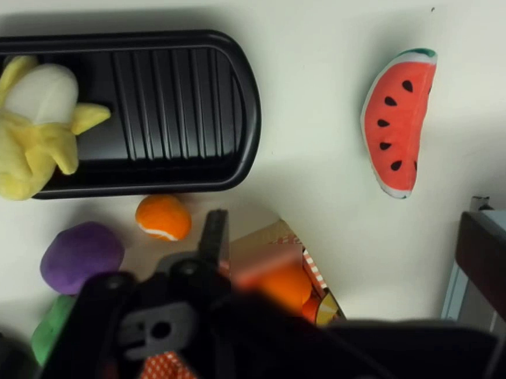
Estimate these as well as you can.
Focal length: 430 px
Operator: Pick the watermelon slice as your reference: is the peeled toy banana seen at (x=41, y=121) to the left or to the right in the frame?
Robot: Left
Operator: Reply with right or left: which side of the black tray seen at (x=170, y=78) is the peeled toy banana on in the image?
Robot: Left
Operator: With fingers that open to 9 cm, is the watermelon slice narrow enough for the gripper to close around it? (yes/no)
Robot: Yes
Operator: So if the watermelon slice seen at (x=395, y=107) were to go to where the purple toy seen at (x=85, y=251) is, what's that move in the camera's left/right, up/down and forward/back? Answer in centimeters. Round it.
Robot: 29 cm to the left, 13 cm down and 4 cm forward
Operator: Is the width of the orange toy seen at (x=162, y=215) shorter than 2.6 cm? (yes/no)
Robot: No
Operator: Take the peeled toy banana as the reference point: in the frame, is the purple toy seen at (x=85, y=251) up or down from it?
Robot: Down
